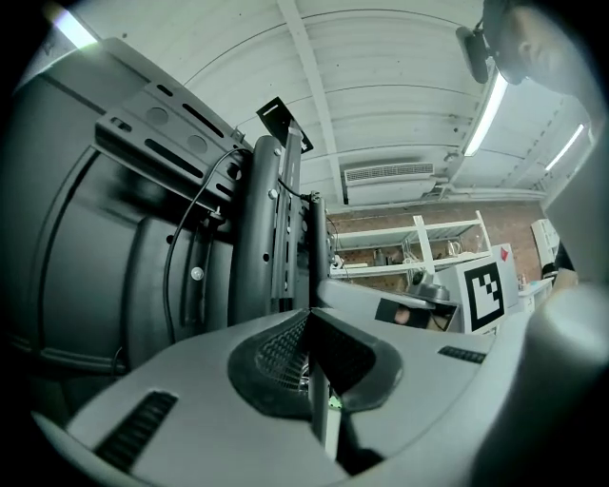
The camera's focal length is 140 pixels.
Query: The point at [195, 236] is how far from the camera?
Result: Its depth is about 6.9 inches.
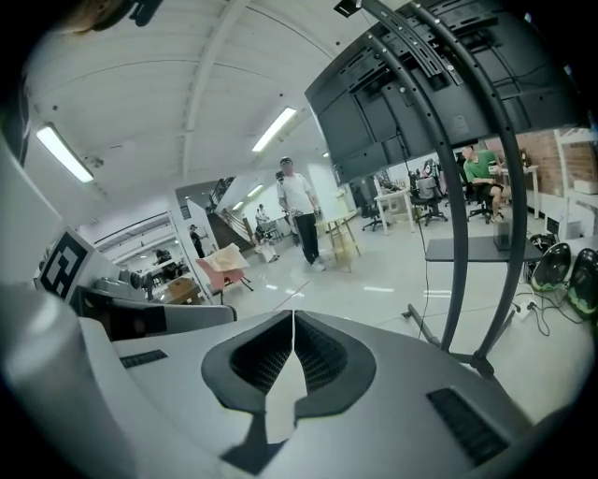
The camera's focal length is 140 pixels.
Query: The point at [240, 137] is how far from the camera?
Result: Its depth is about 93.3 inches.
